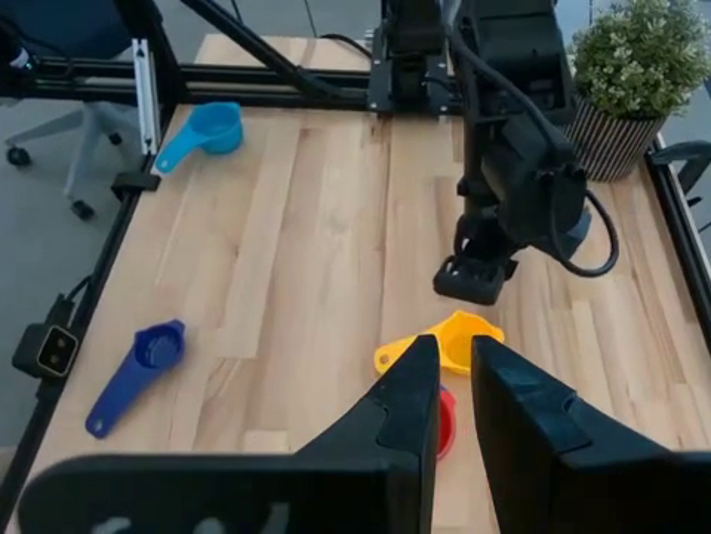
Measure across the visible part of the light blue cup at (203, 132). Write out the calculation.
Actual size ~ 10.3 cm
Opposite edges: (167, 143), (241, 121)
Size in pixels = sqrt((241 - 167)**2 + (143 - 121)**2) = 77 px
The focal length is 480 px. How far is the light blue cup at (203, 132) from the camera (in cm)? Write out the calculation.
Depth = focal length * actual size / size in pixels = 480 * 10.3 / 77 = 64.2 cm
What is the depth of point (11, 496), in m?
0.45
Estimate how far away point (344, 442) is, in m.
0.06
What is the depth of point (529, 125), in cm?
33.2
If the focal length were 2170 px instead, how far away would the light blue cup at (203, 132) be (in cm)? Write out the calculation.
Depth = focal length * actual size / size in pixels = 2170 * 10.3 / 77 = 290.3 cm
